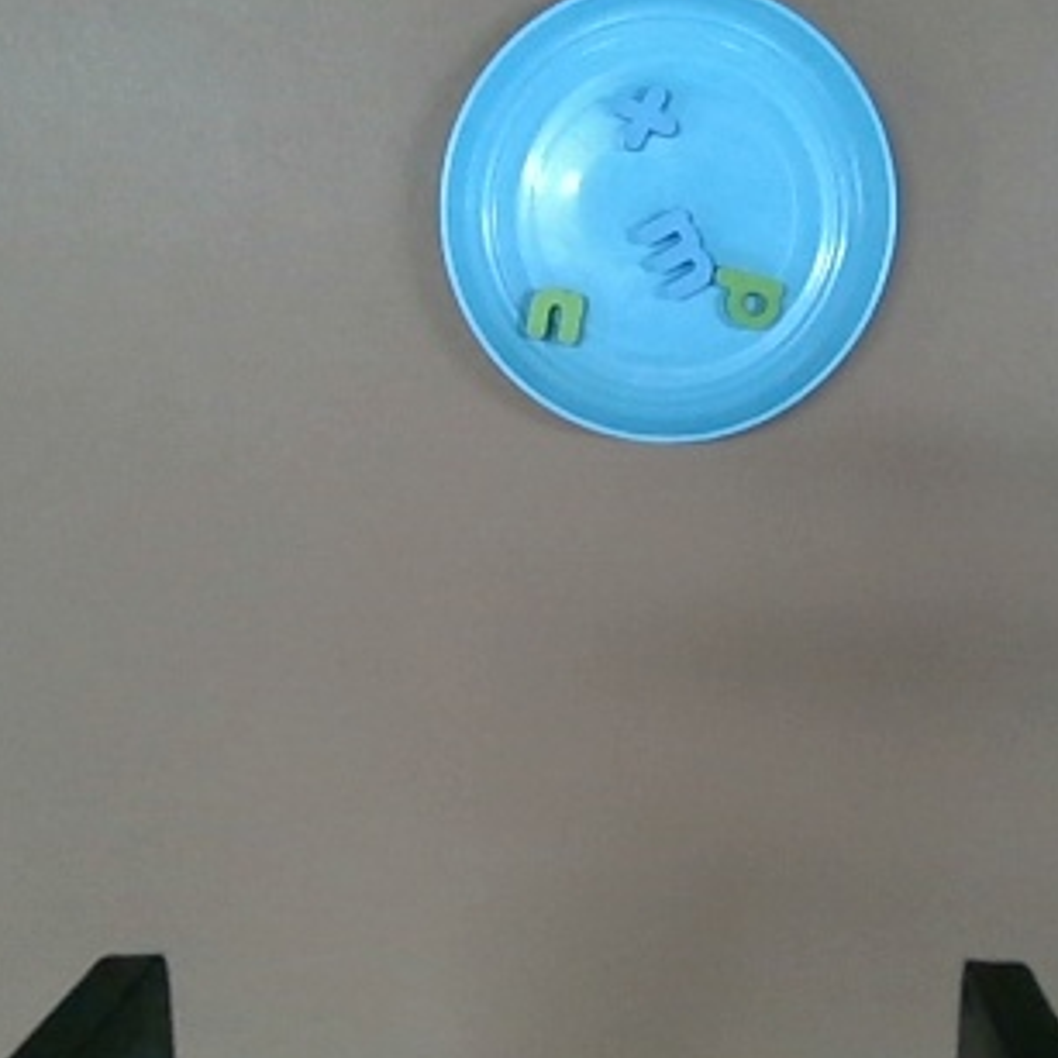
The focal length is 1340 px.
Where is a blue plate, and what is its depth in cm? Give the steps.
Pixel: (673, 180)
Edges: (442, 208), (894, 208)
Apparent span = 894 - 442 = 452 px
Physical span ≈ 19.8 cm
Distance = focal length * physical span / apparent span = 1340 * 19.8 / 452 = 58.7 cm
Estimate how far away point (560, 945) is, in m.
0.68
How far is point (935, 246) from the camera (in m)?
0.61
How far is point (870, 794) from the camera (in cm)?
67.1
